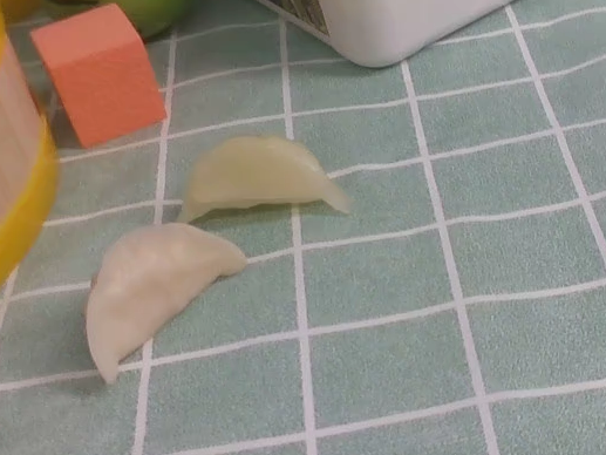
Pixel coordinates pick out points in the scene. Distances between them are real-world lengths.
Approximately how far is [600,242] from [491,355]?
59mm

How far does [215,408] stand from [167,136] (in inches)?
5.84

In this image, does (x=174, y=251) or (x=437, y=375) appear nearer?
(x=437, y=375)

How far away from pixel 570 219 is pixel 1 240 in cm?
18.9

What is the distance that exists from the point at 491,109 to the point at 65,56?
0.158 meters

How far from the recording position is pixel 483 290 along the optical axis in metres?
0.322

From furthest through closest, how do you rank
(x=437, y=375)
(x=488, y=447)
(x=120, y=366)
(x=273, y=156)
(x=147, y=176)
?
(x=147, y=176), (x=273, y=156), (x=120, y=366), (x=437, y=375), (x=488, y=447)

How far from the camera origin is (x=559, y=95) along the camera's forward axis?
1.302 ft

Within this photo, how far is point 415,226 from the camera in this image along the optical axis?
352mm

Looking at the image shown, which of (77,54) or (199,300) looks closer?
(199,300)

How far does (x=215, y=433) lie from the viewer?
0.298 meters

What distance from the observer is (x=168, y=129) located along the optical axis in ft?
1.402

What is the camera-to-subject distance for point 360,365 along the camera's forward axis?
0.308 metres

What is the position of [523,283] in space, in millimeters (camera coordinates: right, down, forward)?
(68, 17, 322)

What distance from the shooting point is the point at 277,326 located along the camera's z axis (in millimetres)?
328

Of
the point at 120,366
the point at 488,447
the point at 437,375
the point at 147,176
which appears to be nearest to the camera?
the point at 488,447

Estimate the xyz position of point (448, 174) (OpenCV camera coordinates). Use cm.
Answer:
(5.1, -1.9, 37.1)

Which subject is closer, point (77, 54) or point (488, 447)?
point (488, 447)

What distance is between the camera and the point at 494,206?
353 millimetres

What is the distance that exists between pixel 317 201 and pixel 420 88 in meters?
0.078

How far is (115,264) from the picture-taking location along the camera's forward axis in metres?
0.327

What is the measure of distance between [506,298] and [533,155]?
0.242 feet

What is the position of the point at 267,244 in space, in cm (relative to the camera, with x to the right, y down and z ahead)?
(-1.2, 0.6, 36.0)
